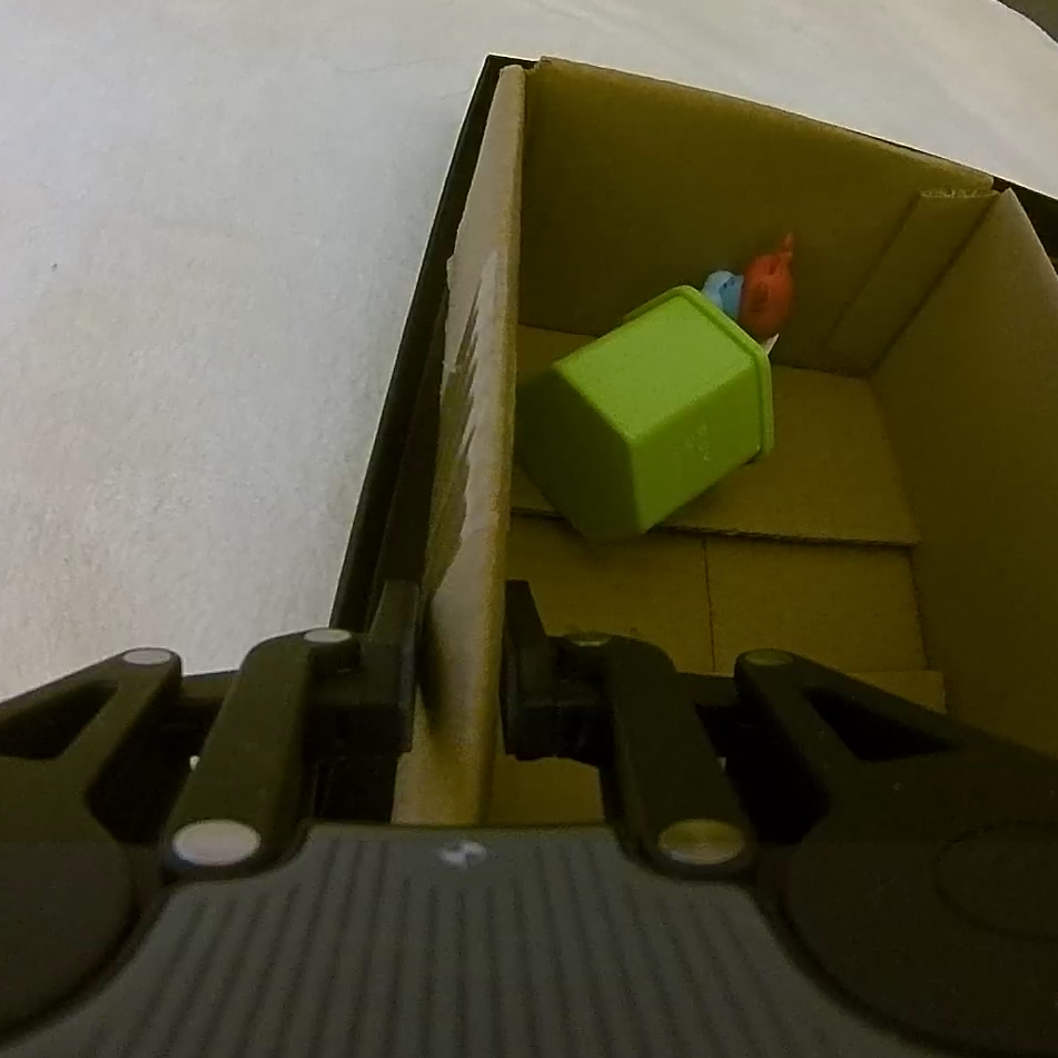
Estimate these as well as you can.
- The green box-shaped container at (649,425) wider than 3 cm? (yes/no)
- Yes.
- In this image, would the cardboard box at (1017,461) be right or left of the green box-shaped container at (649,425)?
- Right.
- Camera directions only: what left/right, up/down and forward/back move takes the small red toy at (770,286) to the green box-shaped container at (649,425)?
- Left: 4.2 cm, down: 3.8 cm, back: 2.8 cm.
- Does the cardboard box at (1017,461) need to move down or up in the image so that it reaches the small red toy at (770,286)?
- Up.
